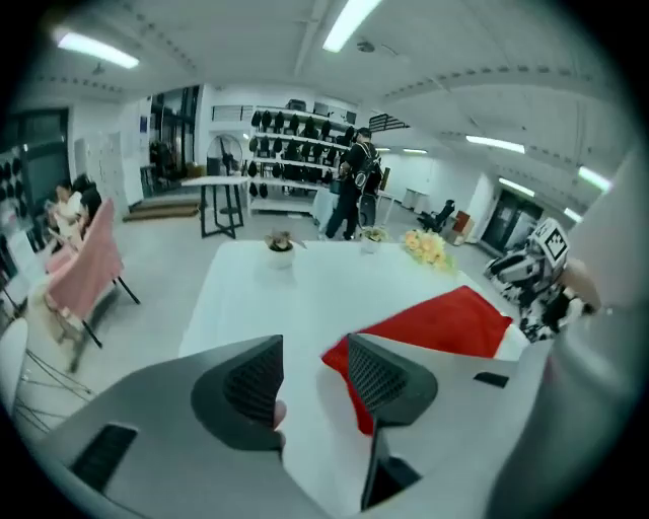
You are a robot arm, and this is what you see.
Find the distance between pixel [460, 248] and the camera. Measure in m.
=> 3.48 meters.
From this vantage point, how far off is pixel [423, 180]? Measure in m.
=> 4.55 meters.
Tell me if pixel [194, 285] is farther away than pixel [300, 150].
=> No.
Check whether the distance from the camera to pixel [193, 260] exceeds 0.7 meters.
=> Yes.
